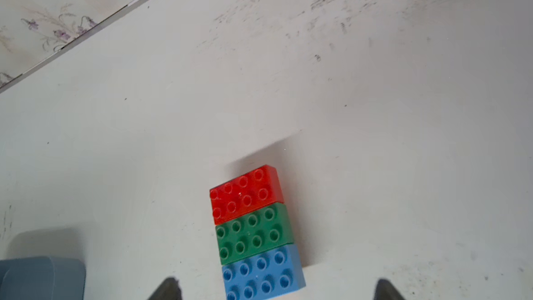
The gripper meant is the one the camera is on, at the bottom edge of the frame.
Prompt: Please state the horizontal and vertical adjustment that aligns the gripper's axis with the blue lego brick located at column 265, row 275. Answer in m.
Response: left 0.004 / down 0.122

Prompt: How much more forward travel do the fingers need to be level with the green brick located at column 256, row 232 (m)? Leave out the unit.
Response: 0.129

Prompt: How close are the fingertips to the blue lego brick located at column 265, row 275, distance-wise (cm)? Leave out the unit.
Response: 16.0

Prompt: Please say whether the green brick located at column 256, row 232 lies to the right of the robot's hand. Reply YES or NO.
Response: NO

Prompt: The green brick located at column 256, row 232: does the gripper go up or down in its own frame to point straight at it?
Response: down

